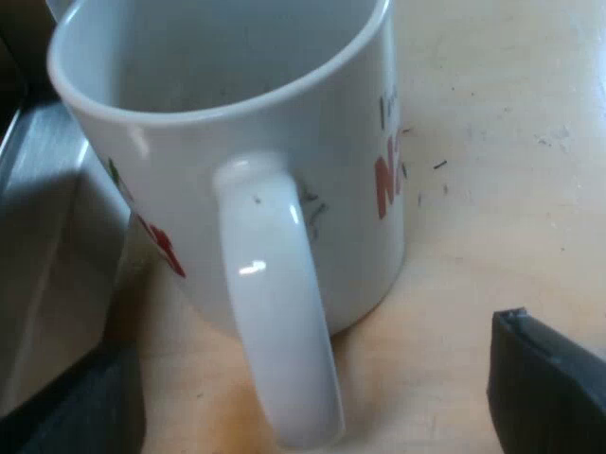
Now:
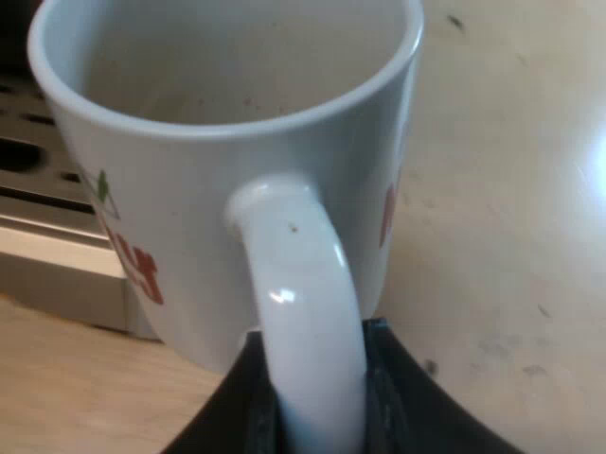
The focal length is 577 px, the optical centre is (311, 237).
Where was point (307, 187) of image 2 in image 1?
moved
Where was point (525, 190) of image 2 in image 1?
[579, 81]
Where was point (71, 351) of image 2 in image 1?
out of view
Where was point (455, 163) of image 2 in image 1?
[459, 77]
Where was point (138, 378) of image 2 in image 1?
out of view
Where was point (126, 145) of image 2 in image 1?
moved
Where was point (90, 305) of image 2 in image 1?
out of view
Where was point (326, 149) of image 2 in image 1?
moved
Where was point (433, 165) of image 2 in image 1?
[426, 90]
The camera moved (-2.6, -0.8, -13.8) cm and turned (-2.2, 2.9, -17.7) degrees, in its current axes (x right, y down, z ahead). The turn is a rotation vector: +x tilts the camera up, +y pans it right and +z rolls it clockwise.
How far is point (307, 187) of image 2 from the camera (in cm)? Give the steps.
In image 1: it moved, so can't triangulate
Depth ≈ 10.8 cm
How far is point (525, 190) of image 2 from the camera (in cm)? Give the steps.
In image 1: (579, 81)
Lens distortion: small
With the camera's turn undone = (579, 81) rotated by (2.2, -2.9, 17.7) degrees = (584, 145)
Shift in x = 584 - 525 = 59 px
Pixels from centre = 584 - 311 = 273 px
Depth = (focal length · move right - pixels from centre · move ahead) / shift = (577 · (-2.6) - 273 · (-13.8)) / 59 = (-1500.2 - (-3767.4)) / 59 = 2267.2 / 59 = 38.4 cm
